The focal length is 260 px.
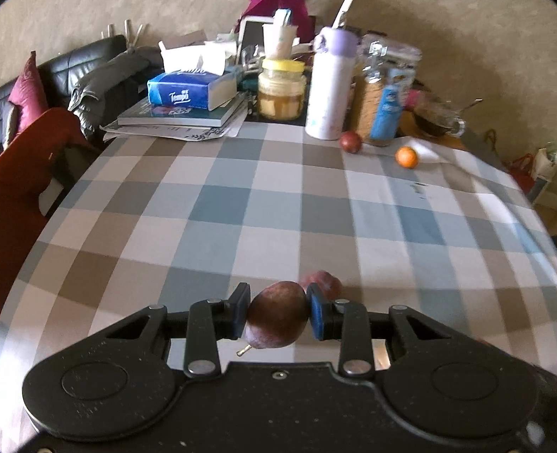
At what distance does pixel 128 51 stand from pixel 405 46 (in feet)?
2.812

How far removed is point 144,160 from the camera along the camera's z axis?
368 mm

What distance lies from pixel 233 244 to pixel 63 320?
20.7 cm

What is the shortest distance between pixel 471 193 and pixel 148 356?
0.499 metres

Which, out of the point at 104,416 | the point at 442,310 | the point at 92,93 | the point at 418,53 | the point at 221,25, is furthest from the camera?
the point at 221,25

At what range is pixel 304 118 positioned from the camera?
0.484m

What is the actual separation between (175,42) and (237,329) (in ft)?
4.289

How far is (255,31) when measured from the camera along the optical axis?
63.7 centimetres

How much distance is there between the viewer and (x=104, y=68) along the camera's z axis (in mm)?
532

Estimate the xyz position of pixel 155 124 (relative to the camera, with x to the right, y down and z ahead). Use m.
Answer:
(-0.236, -0.195, 0.437)

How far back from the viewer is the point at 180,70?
1.466ft

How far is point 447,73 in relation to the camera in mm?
1168

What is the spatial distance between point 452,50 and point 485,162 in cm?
121.4

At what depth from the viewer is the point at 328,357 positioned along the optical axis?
0.653ft

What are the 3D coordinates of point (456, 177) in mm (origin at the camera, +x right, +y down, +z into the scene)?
(321, -88, 392)

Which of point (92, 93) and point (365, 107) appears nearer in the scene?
point (365, 107)

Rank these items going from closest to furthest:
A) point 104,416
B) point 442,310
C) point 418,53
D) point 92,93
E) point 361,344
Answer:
1. point 104,416
2. point 361,344
3. point 442,310
4. point 418,53
5. point 92,93

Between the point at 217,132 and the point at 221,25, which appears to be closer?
the point at 217,132

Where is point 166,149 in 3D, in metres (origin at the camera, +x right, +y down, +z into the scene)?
(-0.184, -0.126, 0.391)

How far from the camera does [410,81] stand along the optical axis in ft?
1.136

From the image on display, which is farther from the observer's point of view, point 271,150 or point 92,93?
point 92,93

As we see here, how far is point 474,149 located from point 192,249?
661mm

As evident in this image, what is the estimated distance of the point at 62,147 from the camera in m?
0.351
